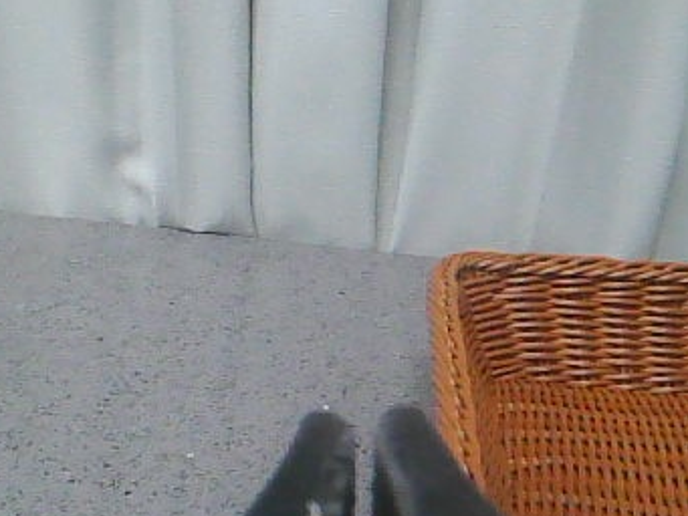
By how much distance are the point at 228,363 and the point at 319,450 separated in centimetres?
41.6

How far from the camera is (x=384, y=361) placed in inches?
20.62

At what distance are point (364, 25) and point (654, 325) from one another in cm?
23.9

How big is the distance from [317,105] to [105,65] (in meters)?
0.14

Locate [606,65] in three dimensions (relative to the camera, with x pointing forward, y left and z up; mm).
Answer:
(591, -157, 115)

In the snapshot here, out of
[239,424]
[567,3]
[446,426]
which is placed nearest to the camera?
[446,426]

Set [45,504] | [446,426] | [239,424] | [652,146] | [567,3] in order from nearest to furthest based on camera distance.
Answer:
1. [446,426]
2. [45,504]
3. [239,424]
4. [567,3]
5. [652,146]

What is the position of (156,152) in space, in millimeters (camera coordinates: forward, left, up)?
(633, 119, 67)

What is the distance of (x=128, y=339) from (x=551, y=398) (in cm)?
22.0

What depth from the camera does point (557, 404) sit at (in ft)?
1.54

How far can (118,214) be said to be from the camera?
66.4 centimetres

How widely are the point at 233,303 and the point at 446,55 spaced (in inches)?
7.68

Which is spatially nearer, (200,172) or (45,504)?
(45,504)

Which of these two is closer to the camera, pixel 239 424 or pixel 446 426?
pixel 446 426

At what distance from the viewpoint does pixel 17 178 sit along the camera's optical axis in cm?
65.7

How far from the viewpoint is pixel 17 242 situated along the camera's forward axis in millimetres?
623

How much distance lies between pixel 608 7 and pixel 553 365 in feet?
0.73

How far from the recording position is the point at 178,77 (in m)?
0.61

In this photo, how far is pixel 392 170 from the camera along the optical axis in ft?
2.09

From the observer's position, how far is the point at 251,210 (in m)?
0.65

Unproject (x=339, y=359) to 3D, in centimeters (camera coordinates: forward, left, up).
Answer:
(52.2, 0.2, -5.4)

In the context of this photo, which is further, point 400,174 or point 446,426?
point 400,174

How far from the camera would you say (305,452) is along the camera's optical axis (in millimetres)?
99
